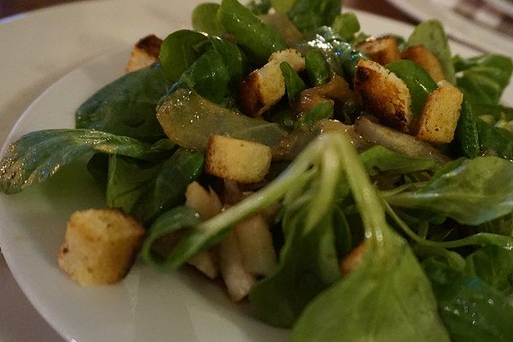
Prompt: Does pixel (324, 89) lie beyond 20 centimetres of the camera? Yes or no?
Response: Yes

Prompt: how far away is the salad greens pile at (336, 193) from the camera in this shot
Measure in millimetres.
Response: Approx. 249 millimetres

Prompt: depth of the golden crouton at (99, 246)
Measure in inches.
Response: Approx. 8.8 inches

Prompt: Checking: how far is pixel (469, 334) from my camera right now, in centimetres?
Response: Approx. 23.5 centimetres

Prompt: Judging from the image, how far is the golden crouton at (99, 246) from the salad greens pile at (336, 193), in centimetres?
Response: Approx. 7.1 centimetres

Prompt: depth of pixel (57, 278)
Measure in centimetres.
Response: Approx. 22.9 centimetres

